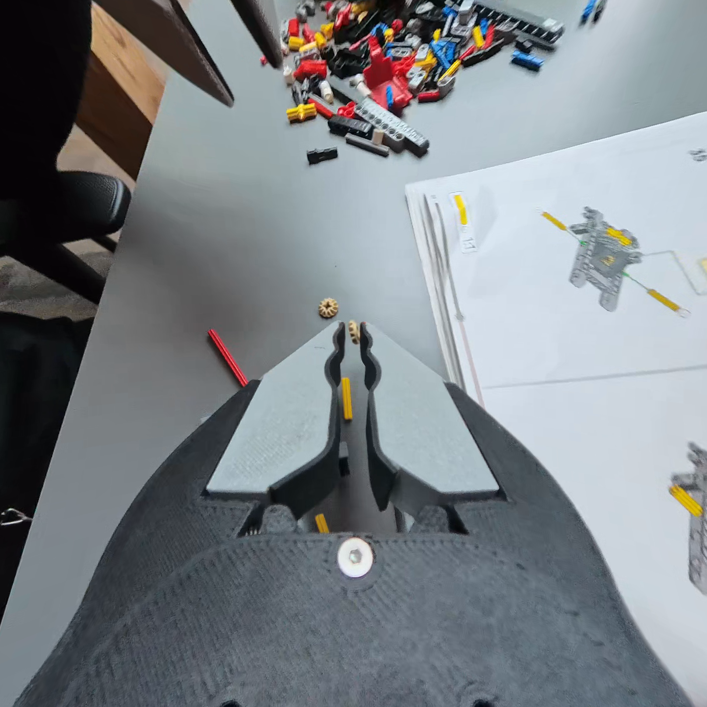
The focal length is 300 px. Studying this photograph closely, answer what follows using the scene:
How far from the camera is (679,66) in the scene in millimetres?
194

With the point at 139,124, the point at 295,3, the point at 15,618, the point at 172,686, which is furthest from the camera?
the point at 139,124

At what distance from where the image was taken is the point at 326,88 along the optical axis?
0.244m

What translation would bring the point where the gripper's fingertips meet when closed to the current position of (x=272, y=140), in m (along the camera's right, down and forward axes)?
(-0.068, -0.166, 0.098)

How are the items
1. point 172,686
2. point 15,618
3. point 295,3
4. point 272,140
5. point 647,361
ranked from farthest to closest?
point 295,3 > point 272,140 > point 15,618 > point 647,361 > point 172,686

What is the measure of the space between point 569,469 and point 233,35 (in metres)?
0.482

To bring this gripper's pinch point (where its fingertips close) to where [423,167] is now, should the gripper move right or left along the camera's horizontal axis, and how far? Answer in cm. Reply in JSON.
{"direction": "right", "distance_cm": 5.0}

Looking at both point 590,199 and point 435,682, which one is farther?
point 590,199

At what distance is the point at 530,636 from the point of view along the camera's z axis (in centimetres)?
4.2

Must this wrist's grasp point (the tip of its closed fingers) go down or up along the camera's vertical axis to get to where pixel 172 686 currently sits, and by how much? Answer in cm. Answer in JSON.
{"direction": "down", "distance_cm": 5.6}

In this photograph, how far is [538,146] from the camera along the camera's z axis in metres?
0.198

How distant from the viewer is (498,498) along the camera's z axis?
6.4 cm

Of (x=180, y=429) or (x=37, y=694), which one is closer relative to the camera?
(x=37, y=694)

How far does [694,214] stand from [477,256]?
4.52 inches

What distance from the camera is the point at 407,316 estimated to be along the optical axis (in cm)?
17.9

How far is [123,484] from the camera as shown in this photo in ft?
0.596

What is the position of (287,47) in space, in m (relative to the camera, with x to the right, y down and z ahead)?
(-0.062, -0.286, 0.277)

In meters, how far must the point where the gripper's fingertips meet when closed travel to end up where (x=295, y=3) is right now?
0.385

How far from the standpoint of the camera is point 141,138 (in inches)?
29.26

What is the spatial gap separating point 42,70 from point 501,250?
1.184 feet

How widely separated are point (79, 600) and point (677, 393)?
325 mm

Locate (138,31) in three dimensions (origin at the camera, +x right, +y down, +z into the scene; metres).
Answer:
(-0.069, -0.104, 0.096)

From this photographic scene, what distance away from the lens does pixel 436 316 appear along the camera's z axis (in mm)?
176

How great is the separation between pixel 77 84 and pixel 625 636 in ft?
1.425

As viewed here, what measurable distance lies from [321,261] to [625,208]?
0.183 meters

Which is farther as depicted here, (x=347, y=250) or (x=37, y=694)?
(x=347, y=250)

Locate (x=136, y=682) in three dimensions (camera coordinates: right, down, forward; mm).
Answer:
(-28, 42, 38)
